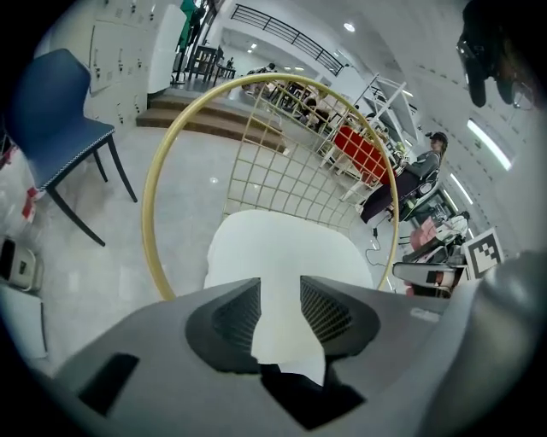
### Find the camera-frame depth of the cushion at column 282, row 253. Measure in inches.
9.6

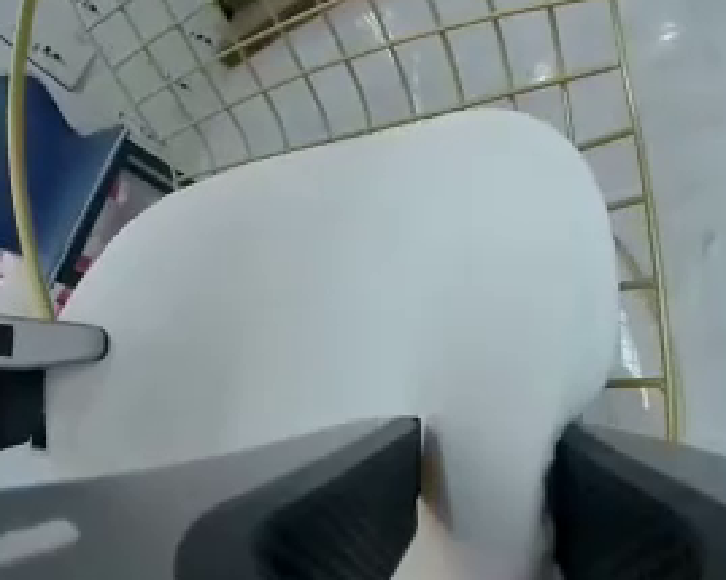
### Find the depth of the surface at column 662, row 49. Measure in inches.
22.5

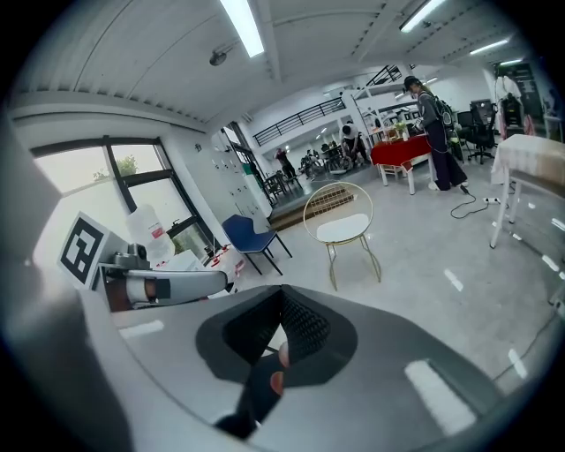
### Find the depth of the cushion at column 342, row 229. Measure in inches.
36.9

